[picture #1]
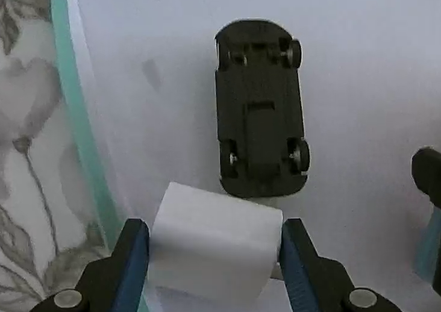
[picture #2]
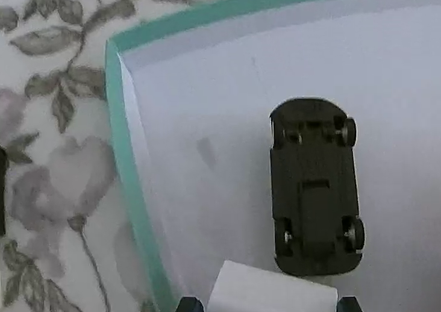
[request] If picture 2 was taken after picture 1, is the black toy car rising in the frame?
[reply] no
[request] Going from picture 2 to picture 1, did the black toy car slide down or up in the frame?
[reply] up
